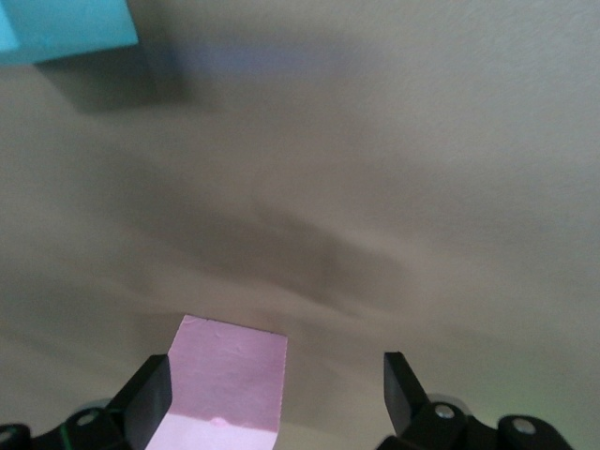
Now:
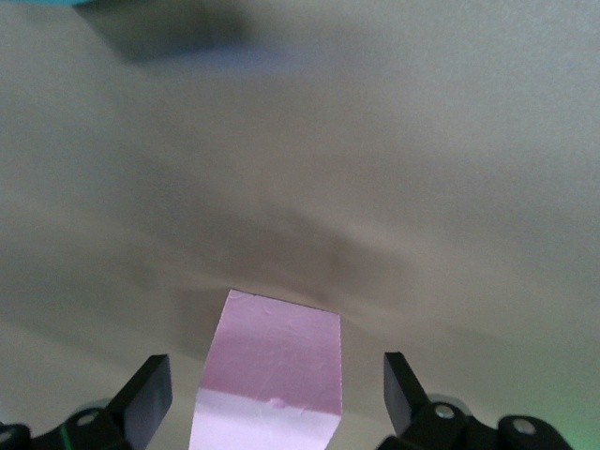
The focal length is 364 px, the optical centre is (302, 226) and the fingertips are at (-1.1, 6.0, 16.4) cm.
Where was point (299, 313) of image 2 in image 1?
[249, 336]
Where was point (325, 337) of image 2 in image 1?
[271, 359]
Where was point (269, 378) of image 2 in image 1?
[213, 398]
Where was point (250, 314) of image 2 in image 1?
[202, 338]
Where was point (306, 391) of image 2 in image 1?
[247, 410]
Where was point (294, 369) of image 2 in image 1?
[238, 390]
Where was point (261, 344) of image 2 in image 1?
[208, 367]
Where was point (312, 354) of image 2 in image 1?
[257, 375]
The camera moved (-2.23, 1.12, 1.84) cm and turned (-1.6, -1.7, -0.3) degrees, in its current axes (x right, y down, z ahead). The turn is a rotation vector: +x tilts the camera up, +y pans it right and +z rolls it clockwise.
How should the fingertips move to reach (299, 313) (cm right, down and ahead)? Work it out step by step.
Match in image 1: (249, 336)
Lens distortion: small
With the camera's turn undone = (249, 336) rotated by (1.6, 1.7, 0.3) degrees = (260, 324)
Parallax in x = 260 - 299 = -39 px
Pixels from centre = 260 - 302 = -42 px
Depth = (focal length * move right - pixels from centre * move ahead) / parallax = (364 * (-2.23) - (-42) * 1.84) / (-39) = (-811.72 - (-77.28)) / (-39) = -734.44 / (-39) = 18.8 cm
Right of the camera = (x - centre x) * depth / focal length = (299 - 302) * 18.8 / 364 = -0.2 cm
Down from the camera = (y - centre y) * depth / focal length = (313 - 226) * 18.8 / 364 = 4.5 cm
Offset = (right, down, depth) - fingertips = (-0.2, 4.5, 18.8) - (-1.1, 6.0, 16.4) = (0.9, -1.5, 2.4) cm
Would the fingertips close on that exact spot? no
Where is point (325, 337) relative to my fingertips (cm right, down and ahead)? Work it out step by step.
Match in image 1: (271, 359)
Lens distortion: small
With the camera's turn undone = (271, 359) rotated by (1.6, 1.7, 0.3) degrees = (281, 347)
Parallax in x = 281 - 325 = -44 px
Pixels from centre = 281 - 302 = -21 px
Depth = (focal length * move right - pixels from centre * move ahead) / parallax = (364 * (-2.23) - (-21) * 1.84) / (-44) = (-811.72 - (-38.64)) / (-44) = -773.08 / (-44) = 17.6 cm
Right of the camera = (x - centre x) * depth / focal length = (325 - 302) * 17.6 / 364 = 1.1 cm
Down from the camera = (y - centre y) * depth / focal length = (337 - 226) * 17.6 / 364 = 5.4 cm
Offset = (right, down, depth) - fingertips = (1.1, 5.4, 17.6) - (-1.1, 6.0, 16.4) = (2.2, -0.6, 1.2) cm
Would the fingertips close on that exact spot? maybe
